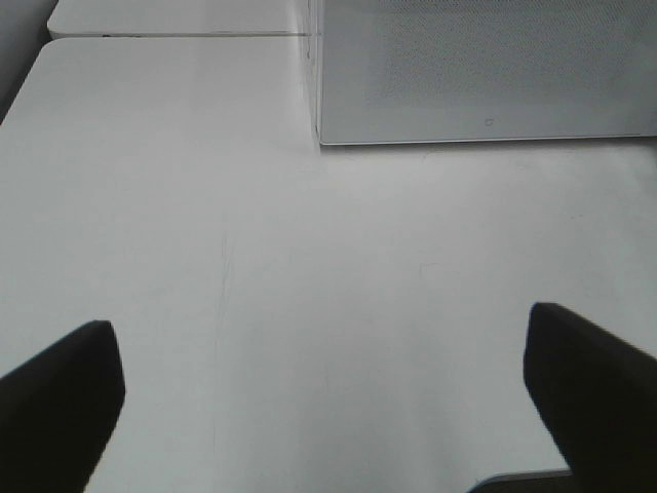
The actual distance between the spot at pixel (x=275, y=152) and the spot at pixel (x=573, y=51) is close to 0.292 meters.
By my estimate, the spot at pixel (x=294, y=321) is 0.394 meters from the camera.
A string stretched from the spot at pixel (x=608, y=20) to the spot at pixel (x=294, y=321) would measure 0.366 meters.
In this image, the depth of the spot at pixel (x=573, y=51) is roughly 0.454 meters.
Weighing the spot at pixel (x=275, y=152) against the spot at pixel (x=302, y=317) for camera distance, the nearer is the spot at pixel (x=302, y=317).
